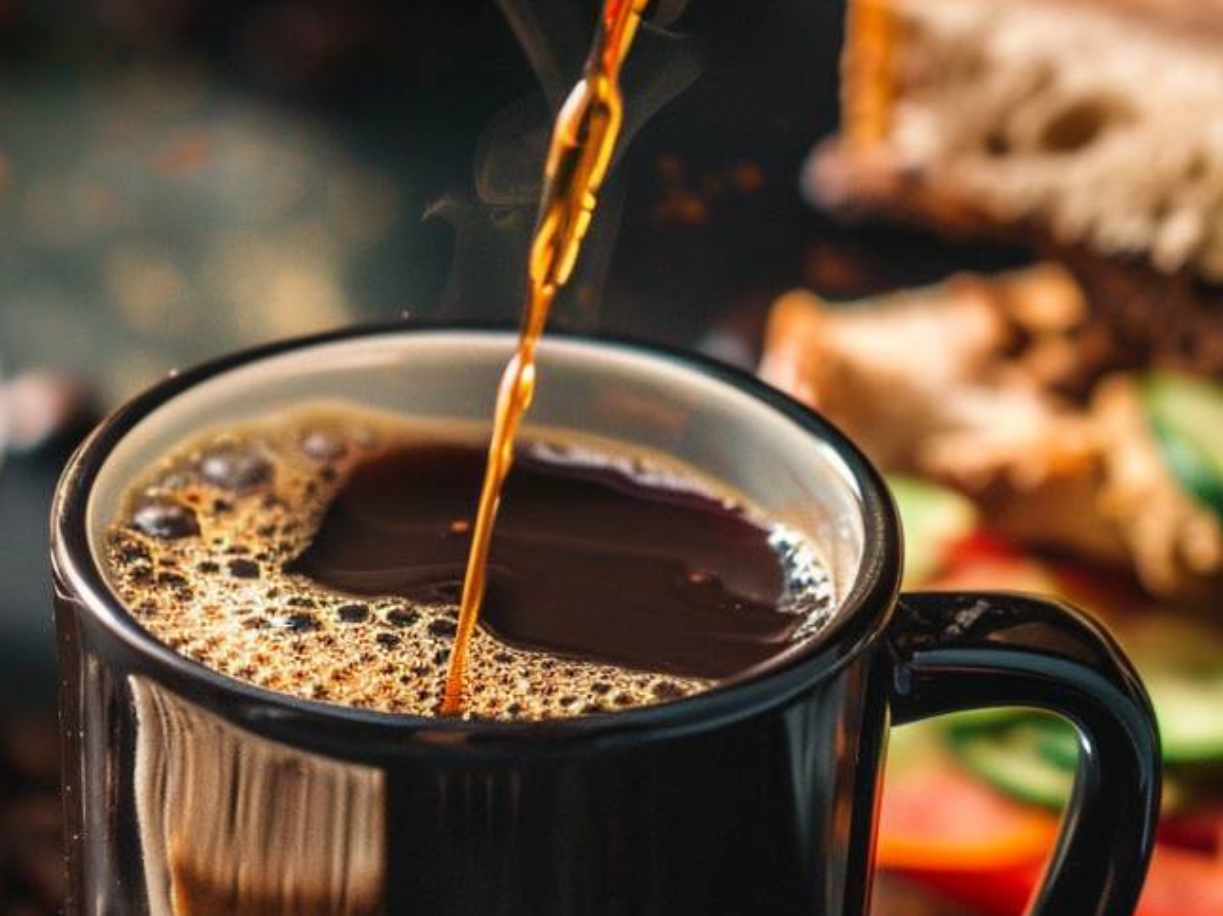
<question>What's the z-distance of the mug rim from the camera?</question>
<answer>About 416 mm.</answer>
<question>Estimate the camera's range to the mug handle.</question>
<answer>About 467 mm.</answer>
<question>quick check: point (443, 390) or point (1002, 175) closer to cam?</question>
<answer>Point (443, 390).</answer>
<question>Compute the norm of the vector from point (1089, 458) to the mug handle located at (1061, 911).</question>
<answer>About 145 mm.</answer>
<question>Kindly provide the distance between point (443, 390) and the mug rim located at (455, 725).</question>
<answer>About 77 mm.</answer>
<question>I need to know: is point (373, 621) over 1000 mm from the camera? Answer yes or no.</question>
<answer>No.</answer>
